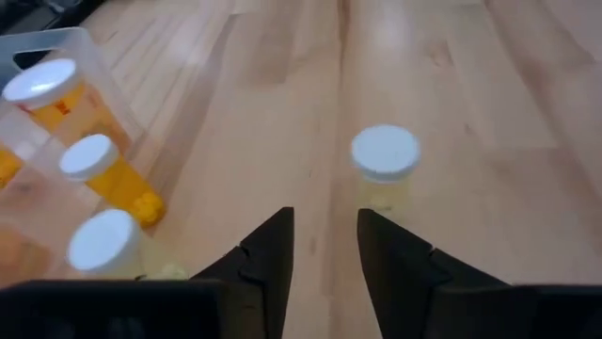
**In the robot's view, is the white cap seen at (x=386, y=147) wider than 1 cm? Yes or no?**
yes

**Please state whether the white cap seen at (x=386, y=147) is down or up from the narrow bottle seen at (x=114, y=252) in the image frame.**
up

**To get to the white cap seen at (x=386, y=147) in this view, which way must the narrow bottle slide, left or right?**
right

